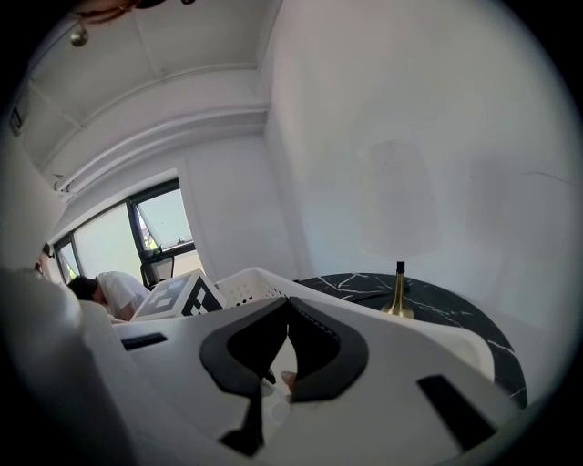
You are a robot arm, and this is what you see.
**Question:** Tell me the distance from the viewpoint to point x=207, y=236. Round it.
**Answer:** 133 centimetres

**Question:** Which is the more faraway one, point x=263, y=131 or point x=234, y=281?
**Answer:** Point x=263, y=131

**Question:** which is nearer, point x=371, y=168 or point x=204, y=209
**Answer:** Point x=371, y=168

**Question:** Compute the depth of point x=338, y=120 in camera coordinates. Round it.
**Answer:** 46 centimetres

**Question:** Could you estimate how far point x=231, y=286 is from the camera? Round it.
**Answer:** 26 centimetres

